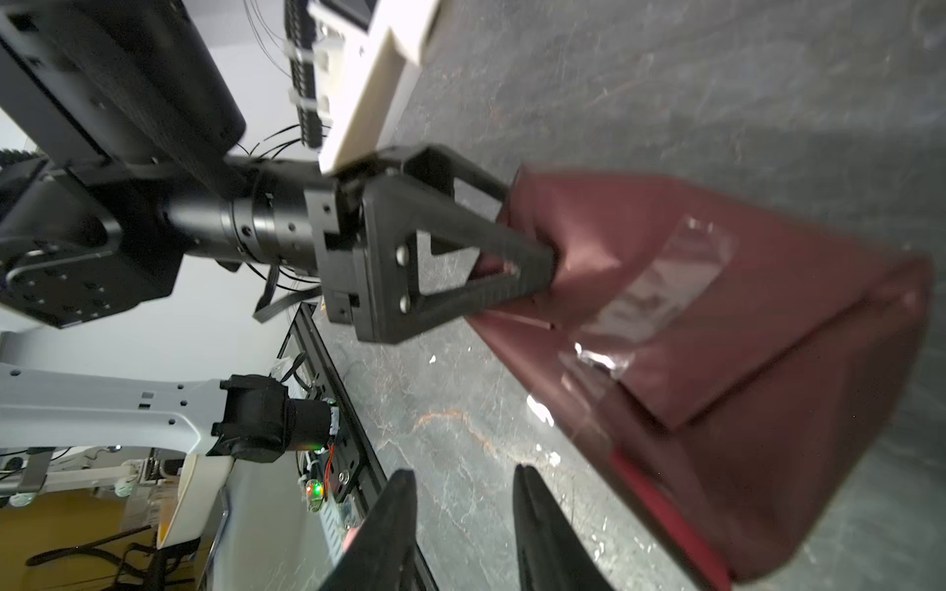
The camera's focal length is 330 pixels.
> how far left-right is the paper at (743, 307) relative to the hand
Seen from the wrist camera, the paper at (743, 307) is offset from the fingertips by 7.6 cm to the right.
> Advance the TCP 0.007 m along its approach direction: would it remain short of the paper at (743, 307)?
yes
